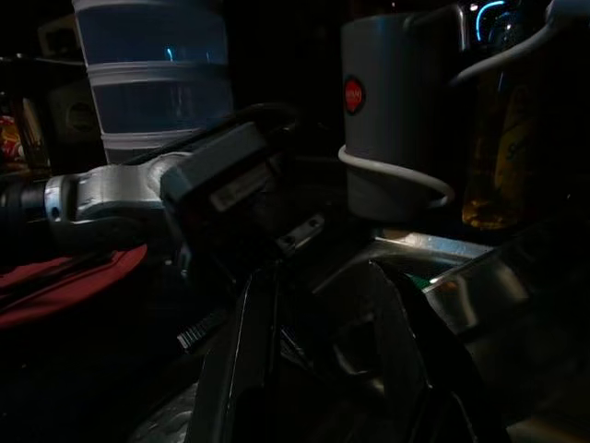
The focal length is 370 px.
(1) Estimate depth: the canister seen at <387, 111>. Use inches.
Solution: 17
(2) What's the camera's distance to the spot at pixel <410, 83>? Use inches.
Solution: 16
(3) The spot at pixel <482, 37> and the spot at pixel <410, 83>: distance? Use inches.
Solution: 3
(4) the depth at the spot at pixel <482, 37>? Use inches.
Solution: 16
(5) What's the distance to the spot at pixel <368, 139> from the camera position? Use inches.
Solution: 17
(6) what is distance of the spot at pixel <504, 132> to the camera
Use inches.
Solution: 15
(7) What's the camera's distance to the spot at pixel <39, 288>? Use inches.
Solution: 13
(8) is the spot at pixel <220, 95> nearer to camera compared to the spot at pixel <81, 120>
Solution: Yes.
